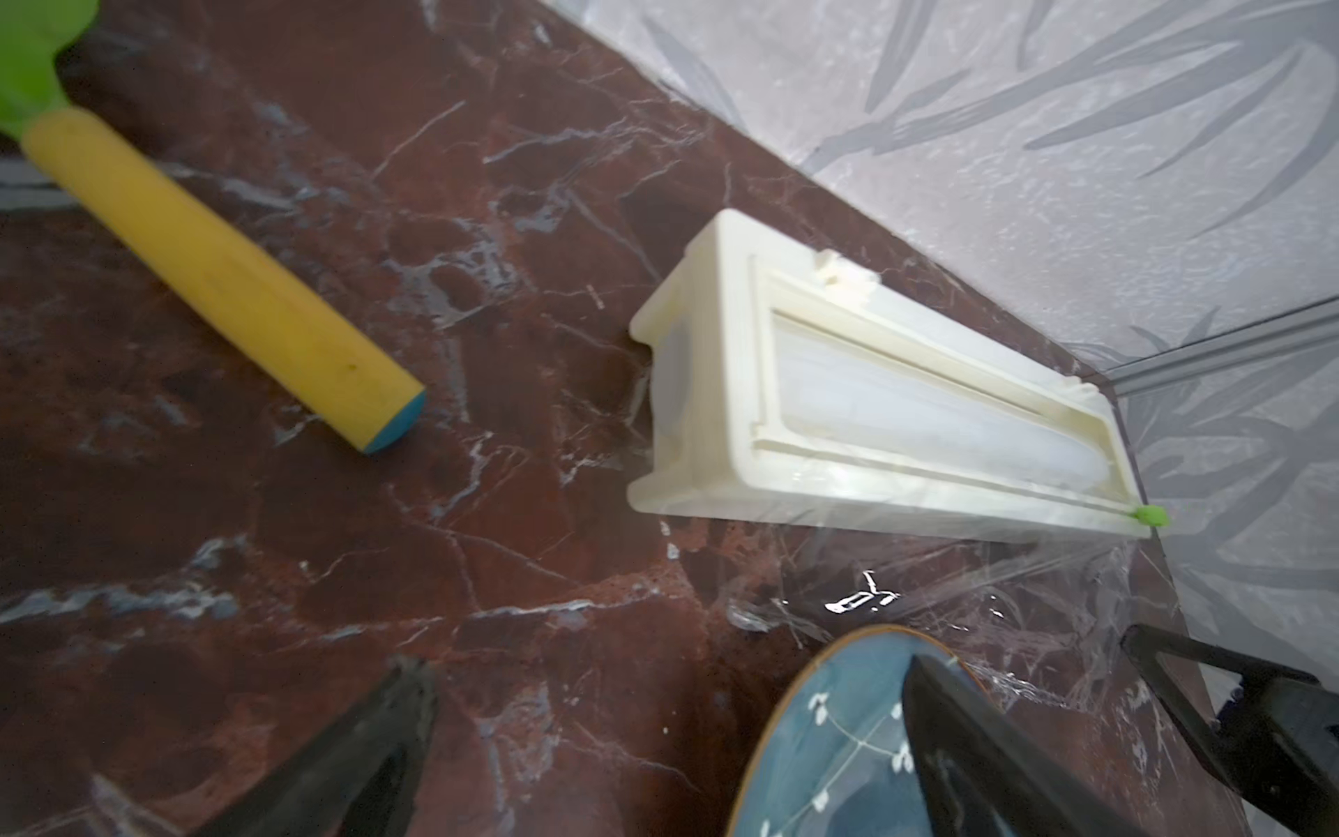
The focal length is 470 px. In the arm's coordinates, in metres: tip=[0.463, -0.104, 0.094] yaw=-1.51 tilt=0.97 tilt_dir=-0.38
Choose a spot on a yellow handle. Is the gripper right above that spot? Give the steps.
Yellow handle: pixel (239, 289)
Going straight down, the gripper lands at: (536, 654)
Error right in the picture ~ -0.098 m
Error up in the picture ~ 0.087 m
Picture right, in the arm's axes = (cos(yaw), sin(yaw)) = (cos(-1.51), sin(-1.51)) = (0.061, -0.998)
Picture up, in the arm's axes = (-sin(yaw), cos(yaw)) = (0.998, 0.061)
Move = error right * picture right + error up * picture up = -0.098 * (0.061, -0.998) + 0.087 * (0.998, 0.061) = (0.081, 0.103) m
Target = tip + move = (0.463, -0.104) + (0.081, 0.103) = (0.544, -0.001) m
Distance to move = sqrt(0.081**2 + 0.103**2) = 0.131 m
Lined up (within 0.02 m)? 0.131 >= 0.02, so no
